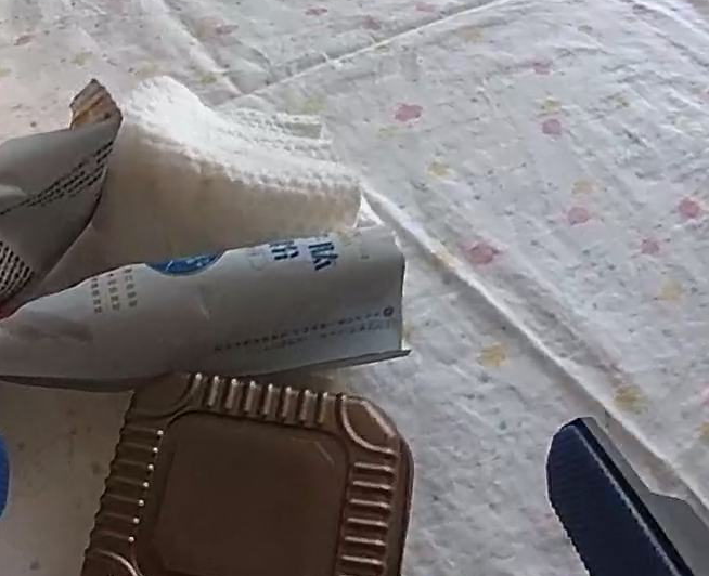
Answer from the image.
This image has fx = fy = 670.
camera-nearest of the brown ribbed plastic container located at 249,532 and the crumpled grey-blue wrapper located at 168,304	brown ribbed plastic container
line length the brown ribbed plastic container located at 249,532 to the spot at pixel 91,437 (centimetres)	6
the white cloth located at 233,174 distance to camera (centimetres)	16
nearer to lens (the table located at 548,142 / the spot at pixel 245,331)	spot at pixel 245,331
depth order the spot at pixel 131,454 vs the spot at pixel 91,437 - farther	spot at pixel 91,437
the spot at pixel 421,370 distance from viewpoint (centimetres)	17
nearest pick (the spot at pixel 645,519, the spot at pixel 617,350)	spot at pixel 645,519
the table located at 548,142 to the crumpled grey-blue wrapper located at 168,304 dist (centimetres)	15
